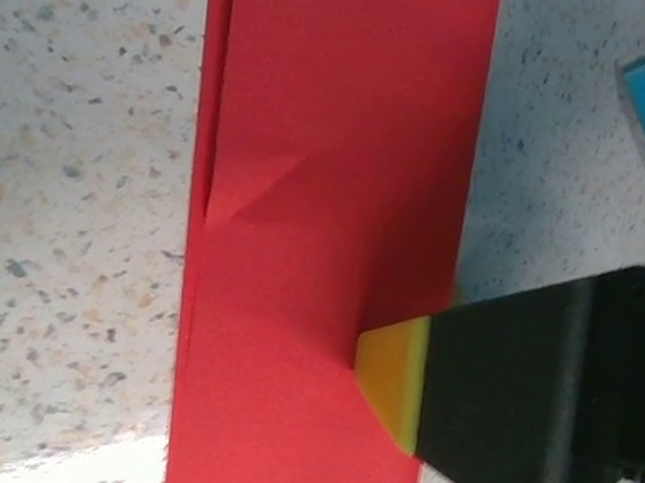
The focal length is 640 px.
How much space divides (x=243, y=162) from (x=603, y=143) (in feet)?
0.61

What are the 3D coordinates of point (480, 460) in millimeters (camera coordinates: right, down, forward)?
(37, 52, 148)

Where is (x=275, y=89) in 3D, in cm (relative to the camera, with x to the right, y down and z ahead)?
(-1.3, -4.1, 17.9)

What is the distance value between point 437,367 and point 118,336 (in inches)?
3.20

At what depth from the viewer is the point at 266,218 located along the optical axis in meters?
0.18

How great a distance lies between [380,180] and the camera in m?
0.20

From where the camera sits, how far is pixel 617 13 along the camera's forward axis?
285 mm

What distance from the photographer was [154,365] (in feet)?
0.55

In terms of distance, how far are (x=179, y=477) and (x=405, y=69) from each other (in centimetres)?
13.6

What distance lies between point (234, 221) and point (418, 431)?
7.4cm

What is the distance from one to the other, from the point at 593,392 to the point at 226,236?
99 millimetres

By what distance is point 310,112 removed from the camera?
0.603 ft

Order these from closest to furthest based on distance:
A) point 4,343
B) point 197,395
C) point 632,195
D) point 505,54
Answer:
point 4,343
point 197,395
point 505,54
point 632,195

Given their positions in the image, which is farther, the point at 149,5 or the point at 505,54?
the point at 505,54

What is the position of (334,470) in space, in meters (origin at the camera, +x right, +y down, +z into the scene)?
(0.004, 0.074, 0.200)

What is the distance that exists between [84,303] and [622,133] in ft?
0.82

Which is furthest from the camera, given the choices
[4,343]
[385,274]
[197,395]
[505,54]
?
[505,54]

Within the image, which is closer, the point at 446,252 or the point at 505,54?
the point at 446,252

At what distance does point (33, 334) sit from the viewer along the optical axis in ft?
0.48

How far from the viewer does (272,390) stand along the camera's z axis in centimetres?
18.6

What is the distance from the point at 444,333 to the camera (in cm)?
15.5

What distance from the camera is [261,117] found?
0.18 m

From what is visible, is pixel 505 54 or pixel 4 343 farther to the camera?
pixel 505 54
